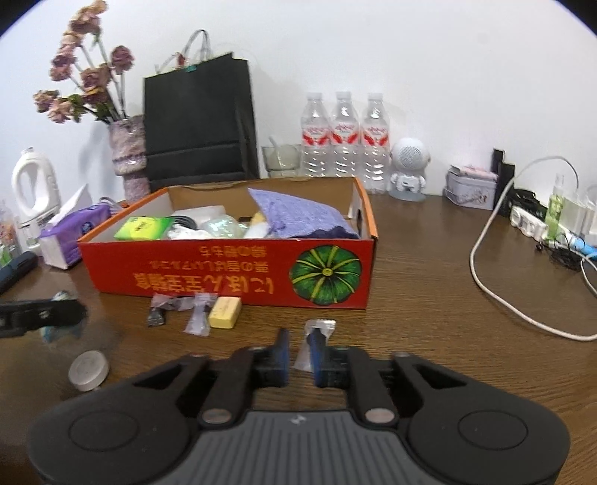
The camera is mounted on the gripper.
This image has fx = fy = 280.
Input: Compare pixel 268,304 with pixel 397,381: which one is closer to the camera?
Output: Pixel 397,381.
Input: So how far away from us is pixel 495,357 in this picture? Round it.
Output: 18 cm.
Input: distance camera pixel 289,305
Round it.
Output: 25 cm.
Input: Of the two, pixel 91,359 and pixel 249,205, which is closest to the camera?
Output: Pixel 91,359.
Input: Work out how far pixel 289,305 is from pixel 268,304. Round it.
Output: 2 cm.
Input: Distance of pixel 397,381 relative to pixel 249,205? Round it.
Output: 40 cm.
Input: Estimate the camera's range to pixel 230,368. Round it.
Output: 8 cm.
